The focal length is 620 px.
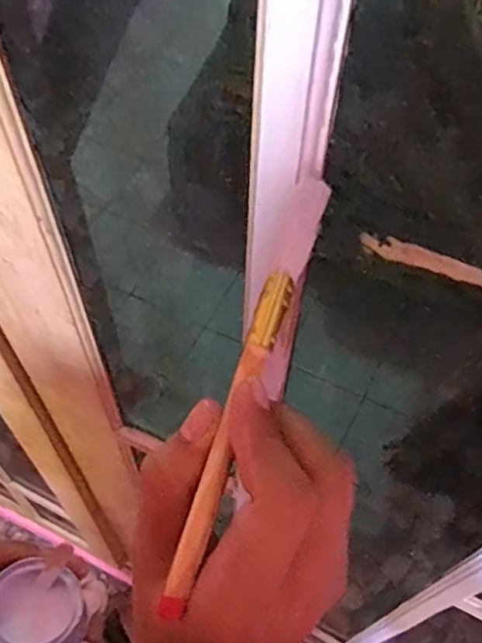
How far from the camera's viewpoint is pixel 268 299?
225 millimetres

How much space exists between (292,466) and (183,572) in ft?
0.167

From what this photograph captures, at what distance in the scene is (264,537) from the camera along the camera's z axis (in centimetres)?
18.7

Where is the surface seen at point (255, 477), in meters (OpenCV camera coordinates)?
(0.005, 0.050, 0.190)

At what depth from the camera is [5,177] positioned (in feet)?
1.169

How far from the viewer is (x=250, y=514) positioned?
18.8 cm

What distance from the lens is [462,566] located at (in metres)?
0.473

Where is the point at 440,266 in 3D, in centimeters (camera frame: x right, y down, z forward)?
(8.3, -2.0, 26.6)

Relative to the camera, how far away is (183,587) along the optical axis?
191 mm

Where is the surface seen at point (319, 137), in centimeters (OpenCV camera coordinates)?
(2.9, -6.4, 24.4)

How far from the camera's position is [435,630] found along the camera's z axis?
4.154 ft

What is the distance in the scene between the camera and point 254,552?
0.187 metres

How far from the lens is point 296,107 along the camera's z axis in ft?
0.761

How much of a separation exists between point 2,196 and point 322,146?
8.17 inches
